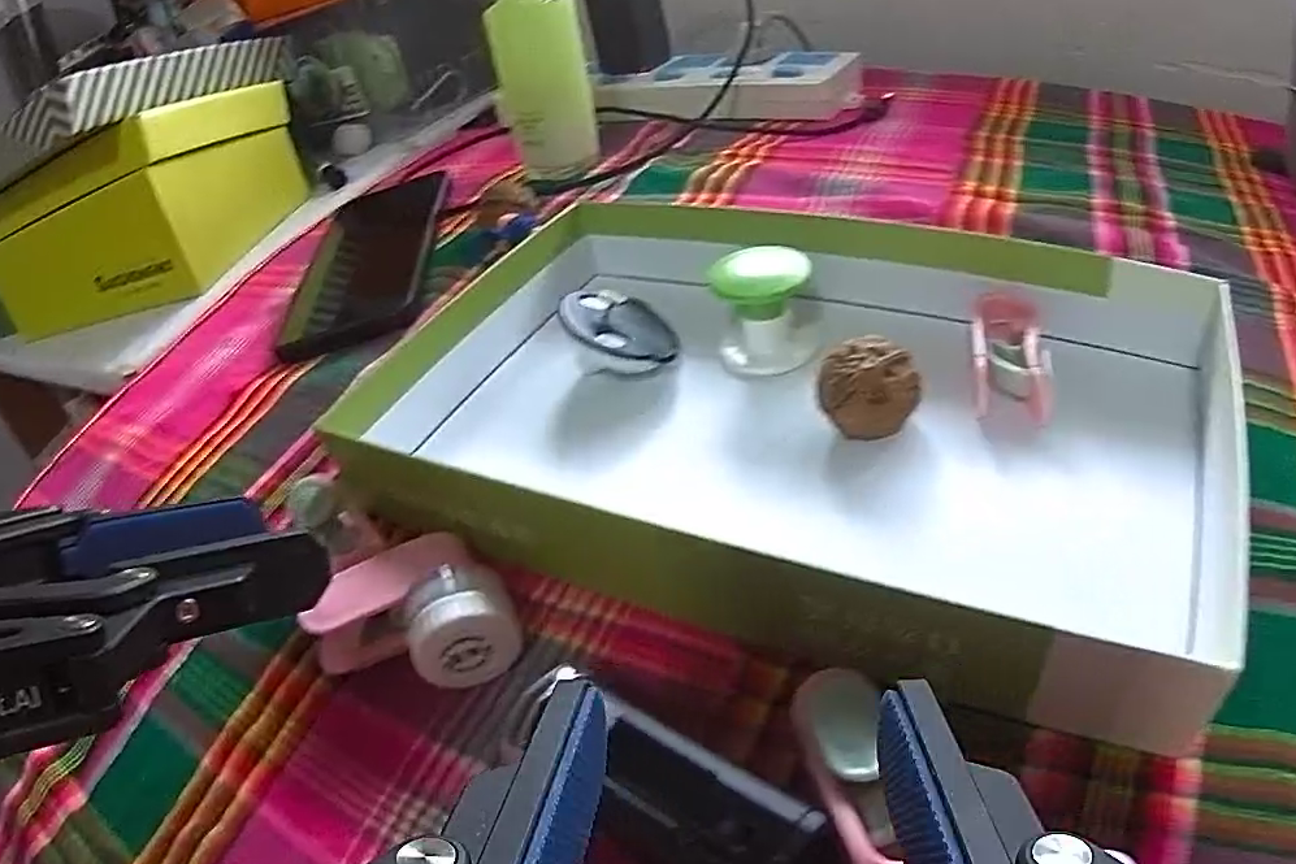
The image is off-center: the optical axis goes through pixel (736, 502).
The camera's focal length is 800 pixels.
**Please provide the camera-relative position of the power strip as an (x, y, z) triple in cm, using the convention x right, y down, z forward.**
[3.2, -24.6, 42.5]

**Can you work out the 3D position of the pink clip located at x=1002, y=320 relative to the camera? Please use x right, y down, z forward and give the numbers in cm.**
[8.4, -5.7, 23.5]

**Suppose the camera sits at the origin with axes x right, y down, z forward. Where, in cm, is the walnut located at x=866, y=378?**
[3.6, -3.4, 21.4]

